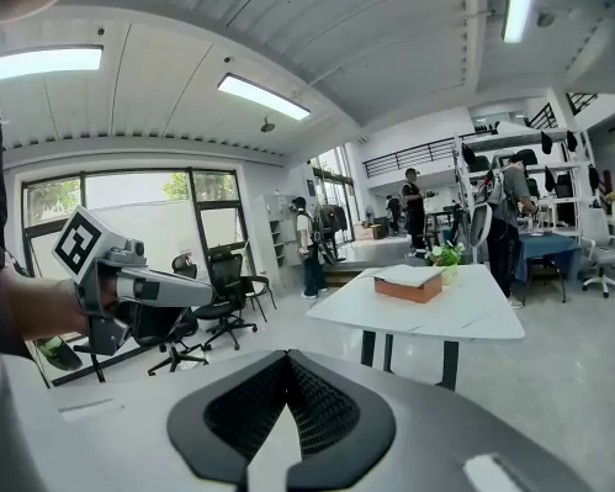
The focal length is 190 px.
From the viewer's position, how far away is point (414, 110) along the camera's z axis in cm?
252.7

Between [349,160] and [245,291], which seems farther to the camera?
[349,160]

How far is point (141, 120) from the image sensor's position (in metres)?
1.591

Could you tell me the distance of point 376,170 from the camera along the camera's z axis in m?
6.298

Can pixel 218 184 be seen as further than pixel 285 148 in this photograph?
No

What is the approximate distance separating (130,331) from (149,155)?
10.442 ft

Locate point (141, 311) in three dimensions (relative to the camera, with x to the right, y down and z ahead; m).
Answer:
(-0.196, 0.075, 0.163)

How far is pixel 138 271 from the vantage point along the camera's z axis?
15.5 cm

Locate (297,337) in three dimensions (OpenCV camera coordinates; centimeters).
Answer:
(-9.7, 99.0, 187.5)

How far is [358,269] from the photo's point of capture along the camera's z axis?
11.049 ft

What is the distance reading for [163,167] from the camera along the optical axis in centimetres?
244.1

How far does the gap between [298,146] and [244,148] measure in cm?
117.1

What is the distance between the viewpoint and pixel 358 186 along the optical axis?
5.922 m

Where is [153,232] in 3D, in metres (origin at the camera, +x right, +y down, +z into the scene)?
(-2.372, -0.253, 2.349)

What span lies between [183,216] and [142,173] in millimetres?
976

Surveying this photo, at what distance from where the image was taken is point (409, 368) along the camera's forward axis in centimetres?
110.5

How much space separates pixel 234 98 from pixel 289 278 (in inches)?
116.77

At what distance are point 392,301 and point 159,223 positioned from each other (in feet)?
10.590

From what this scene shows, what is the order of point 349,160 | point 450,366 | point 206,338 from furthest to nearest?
point 349,160
point 206,338
point 450,366

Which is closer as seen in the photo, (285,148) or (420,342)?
(420,342)

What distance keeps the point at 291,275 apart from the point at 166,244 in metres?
2.253

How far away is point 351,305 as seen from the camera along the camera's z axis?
731 millimetres

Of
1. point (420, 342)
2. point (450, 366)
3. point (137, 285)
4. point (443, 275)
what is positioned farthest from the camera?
point (420, 342)
